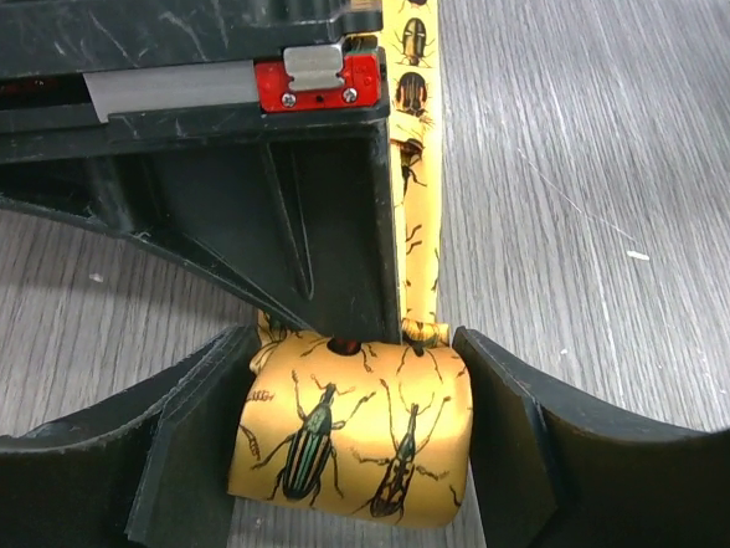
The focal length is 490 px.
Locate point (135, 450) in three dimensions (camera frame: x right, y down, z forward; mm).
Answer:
(-34, 26, 71)

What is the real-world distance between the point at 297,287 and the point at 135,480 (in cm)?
5.5

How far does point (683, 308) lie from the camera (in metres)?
0.178

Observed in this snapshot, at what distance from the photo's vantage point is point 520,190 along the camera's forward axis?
192mm

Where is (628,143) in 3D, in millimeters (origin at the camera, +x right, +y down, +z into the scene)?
(115, -57, 211)

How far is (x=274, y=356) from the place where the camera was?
116mm

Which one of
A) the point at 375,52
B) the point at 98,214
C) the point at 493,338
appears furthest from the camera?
the point at 493,338

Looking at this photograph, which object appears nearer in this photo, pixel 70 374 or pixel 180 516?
pixel 180 516

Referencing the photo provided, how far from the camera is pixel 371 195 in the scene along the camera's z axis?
98 mm

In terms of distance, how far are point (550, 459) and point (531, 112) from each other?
0.562 ft

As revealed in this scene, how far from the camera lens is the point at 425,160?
15.5cm

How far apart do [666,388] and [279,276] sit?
5.40 inches

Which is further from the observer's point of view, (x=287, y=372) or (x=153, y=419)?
(x=287, y=372)

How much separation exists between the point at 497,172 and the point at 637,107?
0.277 ft

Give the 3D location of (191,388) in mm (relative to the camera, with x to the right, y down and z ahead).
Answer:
(-35, 23, 97)

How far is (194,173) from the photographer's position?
10.1cm

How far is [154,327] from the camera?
0.151 metres

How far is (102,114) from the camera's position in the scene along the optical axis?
83 mm

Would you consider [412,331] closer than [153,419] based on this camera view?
No

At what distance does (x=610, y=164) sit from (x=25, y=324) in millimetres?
223

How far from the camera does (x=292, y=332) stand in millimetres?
127

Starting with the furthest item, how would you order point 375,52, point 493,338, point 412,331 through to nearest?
point 493,338 → point 412,331 → point 375,52

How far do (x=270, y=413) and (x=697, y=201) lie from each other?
0.195 m
